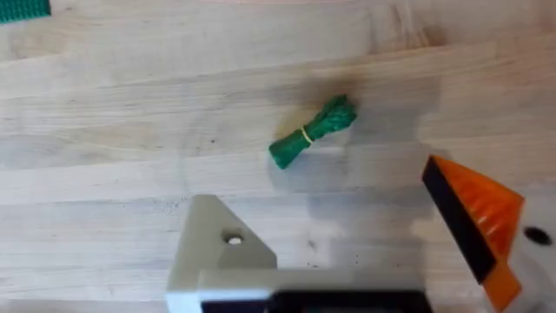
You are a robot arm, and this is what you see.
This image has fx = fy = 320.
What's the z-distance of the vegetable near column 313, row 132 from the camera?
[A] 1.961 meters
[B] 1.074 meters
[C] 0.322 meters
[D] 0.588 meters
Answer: [C]
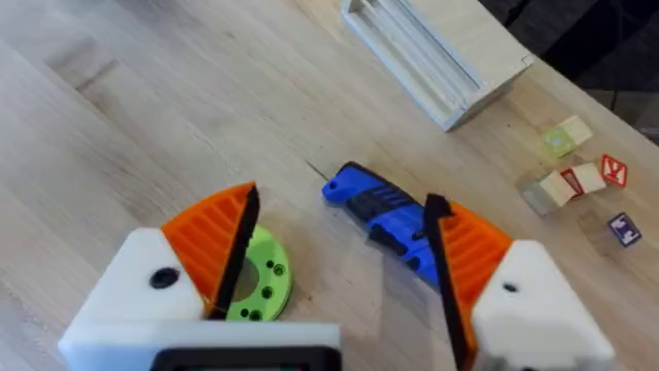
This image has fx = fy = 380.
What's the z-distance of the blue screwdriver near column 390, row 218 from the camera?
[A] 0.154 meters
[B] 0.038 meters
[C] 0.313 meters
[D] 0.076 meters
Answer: [C]
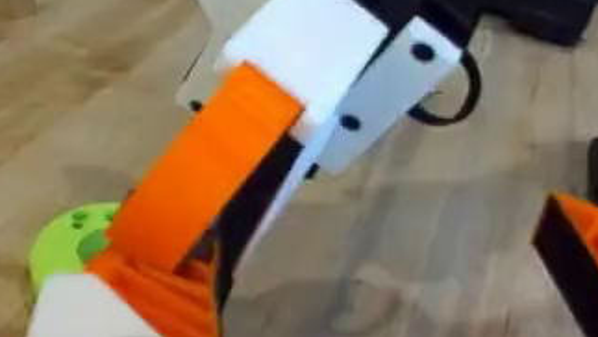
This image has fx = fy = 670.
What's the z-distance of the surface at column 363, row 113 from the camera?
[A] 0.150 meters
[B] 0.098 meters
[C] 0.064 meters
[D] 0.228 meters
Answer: [D]
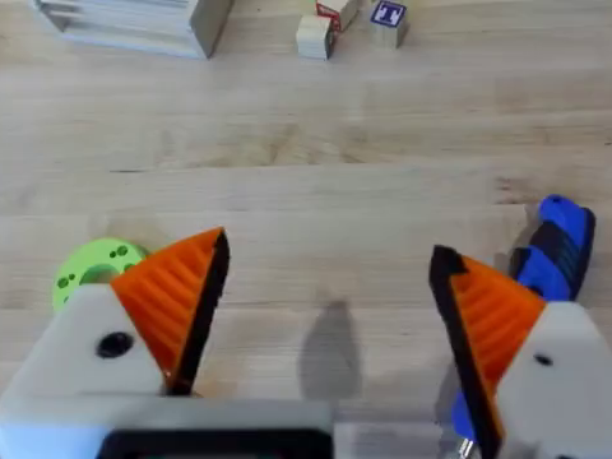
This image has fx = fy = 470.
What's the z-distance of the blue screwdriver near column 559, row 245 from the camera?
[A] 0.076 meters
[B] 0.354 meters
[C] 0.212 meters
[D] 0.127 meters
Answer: [B]
